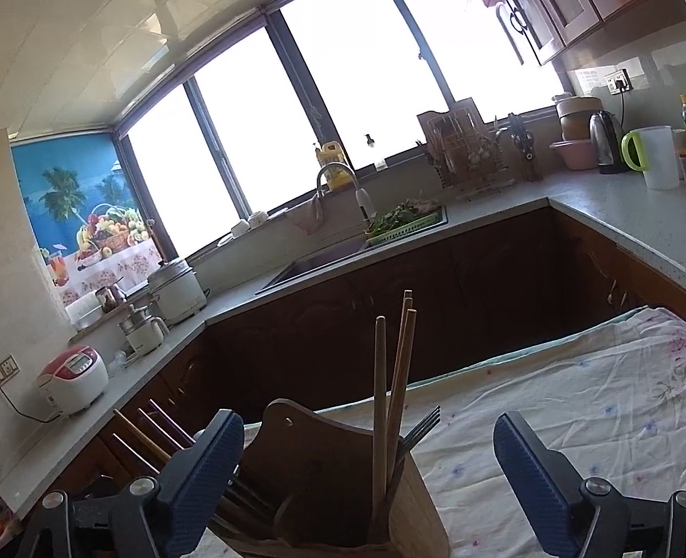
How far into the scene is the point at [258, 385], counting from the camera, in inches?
about 59.6 in
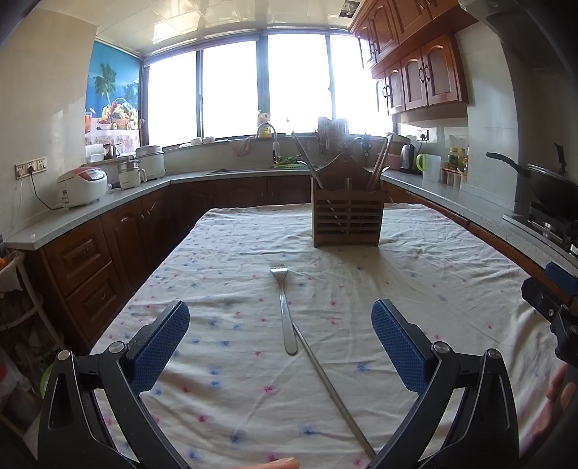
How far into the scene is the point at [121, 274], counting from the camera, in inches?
about 36.7 in
